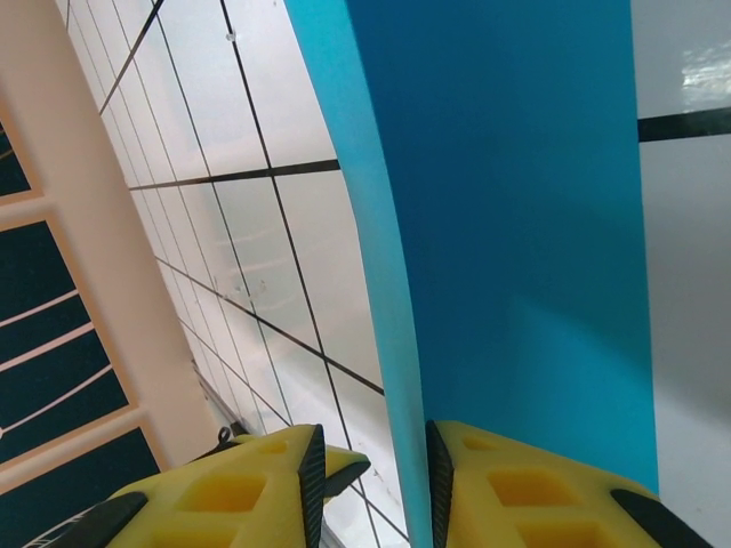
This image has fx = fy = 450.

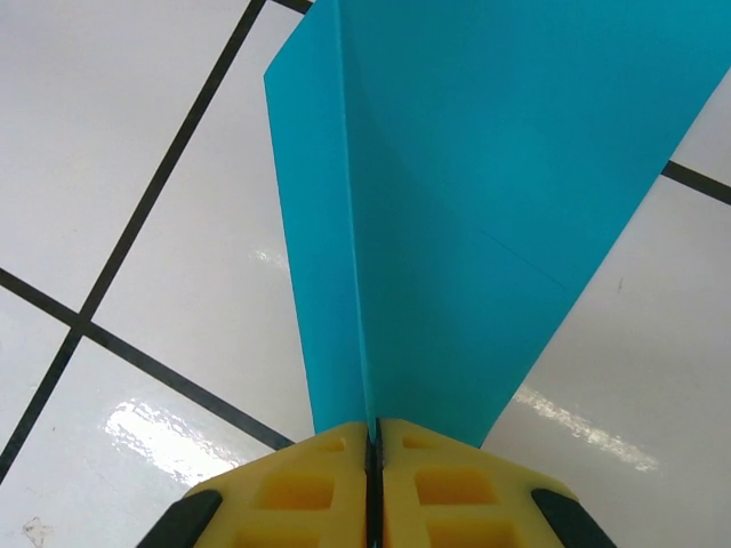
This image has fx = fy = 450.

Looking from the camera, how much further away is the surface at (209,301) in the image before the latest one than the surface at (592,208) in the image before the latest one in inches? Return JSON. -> {"answer_in": 14.2}
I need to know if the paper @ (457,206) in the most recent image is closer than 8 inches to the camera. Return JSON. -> {"answer": true}
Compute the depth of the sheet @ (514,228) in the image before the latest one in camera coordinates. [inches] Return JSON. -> {"answer_in": 3.9}
